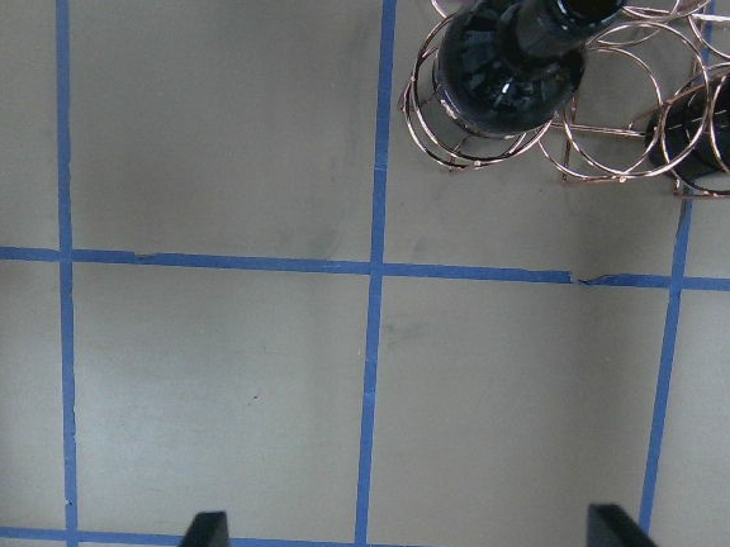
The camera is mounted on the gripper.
Say the move that gets the fingers lined up with the basket @ column 612, row 120.

17.9 cm right and 17.1 cm up.

How far must the end effector move forward until its tips are level with the basket @ column 612, row 120?

30.0 cm from the fingertips.

